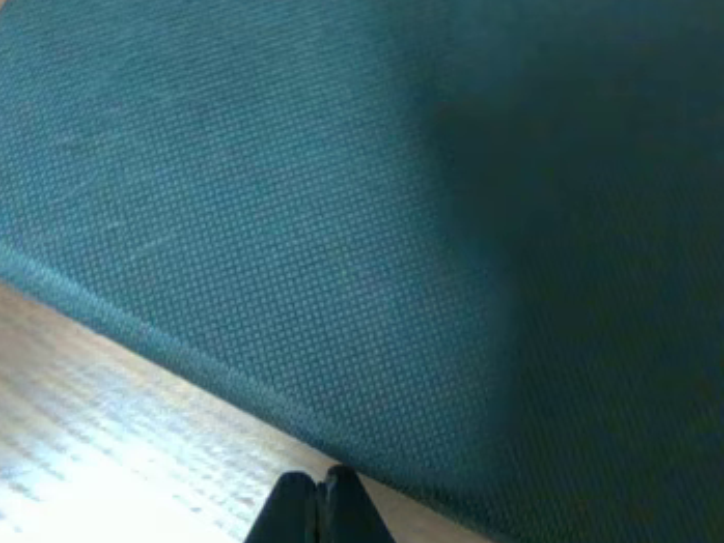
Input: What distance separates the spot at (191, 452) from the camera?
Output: 0.161 m.
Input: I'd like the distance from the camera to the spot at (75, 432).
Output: 0.159 m.
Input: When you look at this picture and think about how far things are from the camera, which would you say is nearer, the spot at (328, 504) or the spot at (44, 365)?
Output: The spot at (328, 504).
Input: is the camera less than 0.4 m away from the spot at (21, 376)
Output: Yes.
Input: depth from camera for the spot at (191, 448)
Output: 0.161 m.
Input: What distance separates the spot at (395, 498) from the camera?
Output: 0.162 m.
